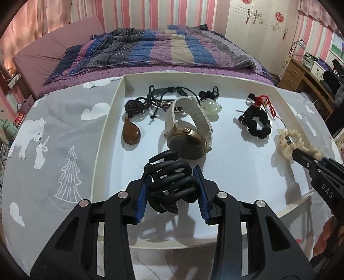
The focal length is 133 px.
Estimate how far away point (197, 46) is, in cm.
99.9
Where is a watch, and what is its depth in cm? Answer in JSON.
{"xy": [189, 138], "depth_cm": 12.6}
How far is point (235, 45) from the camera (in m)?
1.23
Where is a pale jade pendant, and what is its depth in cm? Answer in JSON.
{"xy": [211, 108], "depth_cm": 19.5}
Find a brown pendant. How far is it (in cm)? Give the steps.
Pixel: (131, 134)
Endpoints: (129, 145), (133, 123)
Size in pixels = √((133 − 129)² + (145 − 123)²) = 22 px
Real size ≈ 2.9 cm
Distance from the camera = focal length × real size ÷ size in pixels = 133 × 2.9 ÷ 22 = 17.5 cm
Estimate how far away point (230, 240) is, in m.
0.04
